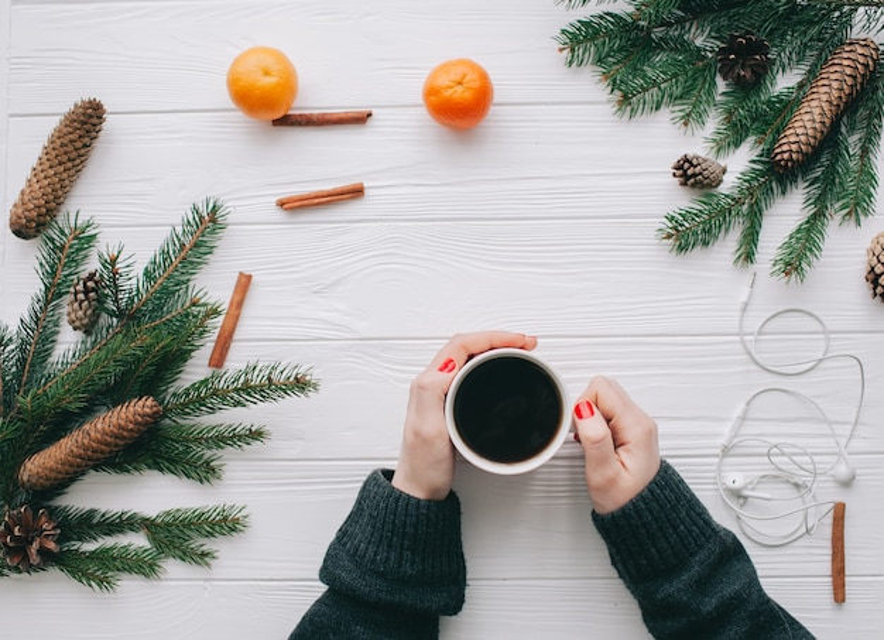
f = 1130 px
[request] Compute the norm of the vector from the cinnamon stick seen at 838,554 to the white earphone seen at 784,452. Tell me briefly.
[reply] That's roughly 9.4 cm.
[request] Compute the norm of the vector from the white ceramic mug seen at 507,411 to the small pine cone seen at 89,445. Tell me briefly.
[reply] That's roughly 34.0 cm.
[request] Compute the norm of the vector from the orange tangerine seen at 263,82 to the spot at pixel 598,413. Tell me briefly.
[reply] That's roughly 38.0 cm.
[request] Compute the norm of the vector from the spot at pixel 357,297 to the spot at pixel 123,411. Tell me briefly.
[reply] That's roughly 21.3 cm.
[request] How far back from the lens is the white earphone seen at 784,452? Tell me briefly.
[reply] It's roughly 94.5 cm from the lens.
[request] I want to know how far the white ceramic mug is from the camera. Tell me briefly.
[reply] The depth is 87.5 cm.
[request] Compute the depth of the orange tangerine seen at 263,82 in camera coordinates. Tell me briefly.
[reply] Looks like 91.9 cm.
